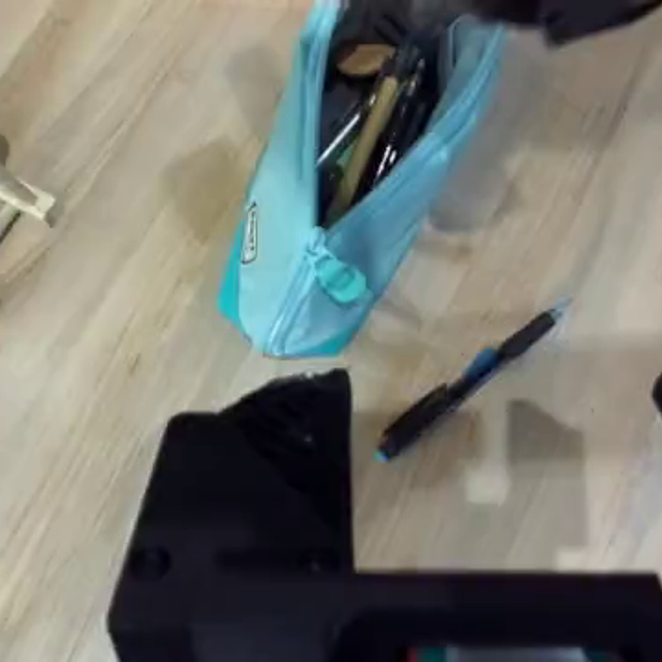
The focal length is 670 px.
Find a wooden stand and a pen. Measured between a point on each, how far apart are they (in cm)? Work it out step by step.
Wooden stand: pixel (24, 201), depth ~ 38.9 cm
Pen: pixel (442, 401), depth ~ 38.1 cm
Gap in the image plane ~ 26.8 cm
Depth gap = 38.9 - 38.1 = 0.8 cm
Distance = sqrt(gap in the image plane**2 + depth gap**2) = sqrt(26.8**2 + 0.8**2) = 26.8 cm
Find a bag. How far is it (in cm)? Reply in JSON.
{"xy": [308, 276], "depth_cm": 30.7}
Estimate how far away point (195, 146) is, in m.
0.42
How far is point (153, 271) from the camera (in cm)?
40.2
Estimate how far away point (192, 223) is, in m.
0.41
